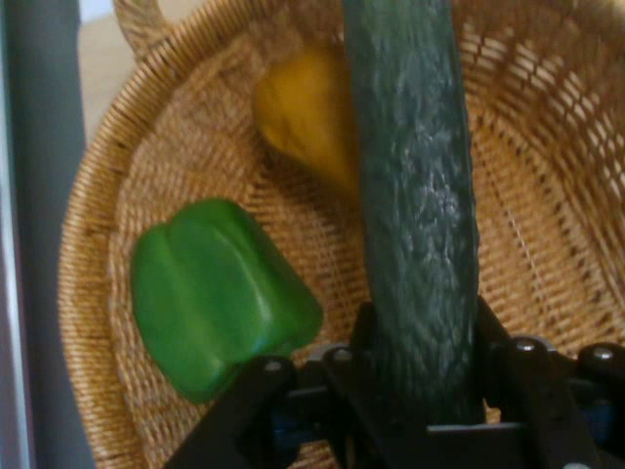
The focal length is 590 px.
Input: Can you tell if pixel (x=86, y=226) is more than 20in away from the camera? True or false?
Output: false
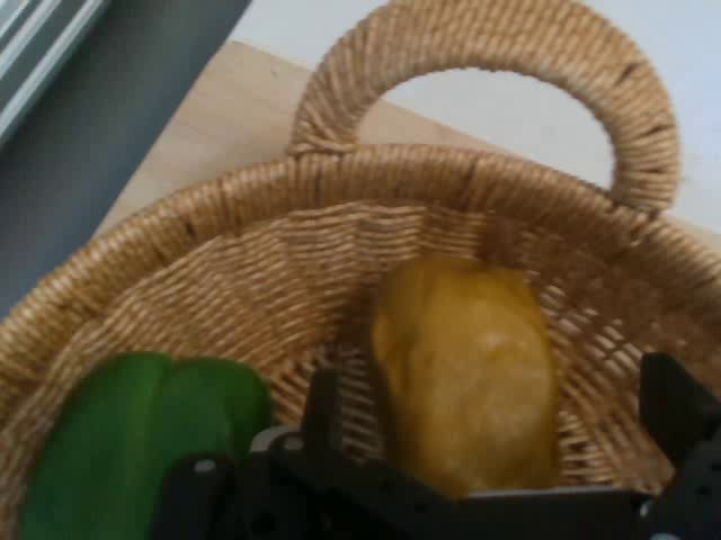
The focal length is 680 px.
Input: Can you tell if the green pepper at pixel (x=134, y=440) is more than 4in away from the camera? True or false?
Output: true
